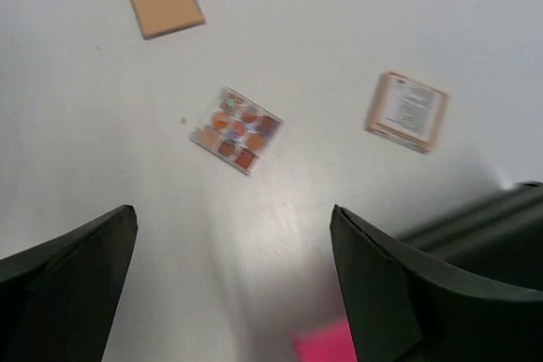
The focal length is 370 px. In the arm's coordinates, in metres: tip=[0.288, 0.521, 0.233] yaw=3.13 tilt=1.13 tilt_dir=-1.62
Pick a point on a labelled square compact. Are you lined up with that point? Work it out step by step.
Labelled square compact: at (407, 110)
Where the gripper would land if lowered straight down: (221, 243)
Offset right in the picture ≈ 0.189 m
Offset up in the picture ≈ 0.138 m
Picture right, in the arm's axes = (cos(yaw), sin(yaw)) = (cos(3.13), sin(3.13)) = (-1.000, 0.012)
Picture up, in the arm's axes = (-sin(yaw), cos(yaw)) = (-0.012, -1.000)
Move = offset right × picture right + offset up × picture up = 0.189 × (-1.000, 0.012) + 0.138 × (-0.012, -1.000) = (-0.191, -0.136) m
Goal = tip + move = (0.288, 0.521) + (-0.191, -0.136) = (0.097, 0.385) m
Length of the move = √((-0.191)² + (-0.136)²) = 0.234 m
Lined up (within 0.02 m)? 0.234 ≥ 0.02, so no
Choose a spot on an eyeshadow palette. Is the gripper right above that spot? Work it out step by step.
Eyeshadow palette: at (236, 130)
Where the gripper would land if lowered straight down: (221, 243)
Offset right in the picture ≈ 0.011 m
Offset up in the picture ≈ 0.113 m
Picture right, in the arm's axes = (cos(yaw), sin(yaw)) = (cos(3.13), sin(3.13)) = (-1.000, 0.012)
Picture up, in the arm's axes = (-sin(yaw), cos(yaw)) = (-0.012, -1.000)
Move = offset right × picture right + offset up × picture up = 0.011 × (-1.000, 0.012) + 0.113 × (-0.012, -1.000) = (-0.012, -0.113) m
Goal = tip + move = (0.288, 0.521) + (-0.012, -0.113) = (0.276, 0.408) m
Length of the move = √((-0.012)² + (-0.113)²) = 0.114 m
Lined up (within 0.02 m)? 0.114 ≥ 0.02, so no
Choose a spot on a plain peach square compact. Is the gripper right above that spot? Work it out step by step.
Plain peach square compact: at (166, 2)
Where the gripper would land if lowered straight down: (221, 243)
Offset right in the picture ≈ -0.068 m
Offset up in the picture ≈ 0.251 m
Picture right, in the arm's axes = (cos(yaw), sin(yaw)) = (cos(3.13), sin(3.13)) = (-1.000, 0.012)
Picture up, in the arm's axes = (-sin(yaw), cos(yaw)) = (-0.012, -1.000)
Move = offset right × picture right + offset up × picture up = -0.068 × (-1.000, 0.012) + 0.251 × (-0.012, -1.000) = (0.065, -0.252) m
Goal = tip + move = (0.288, 0.521) + (0.065, -0.252) = (0.353, 0.269) m
Length of the move = √(0.065² + (-0.252)²) = 0.260 m
Lined up (within 0.02 m)? 0.260 ≥ 0.02, so no
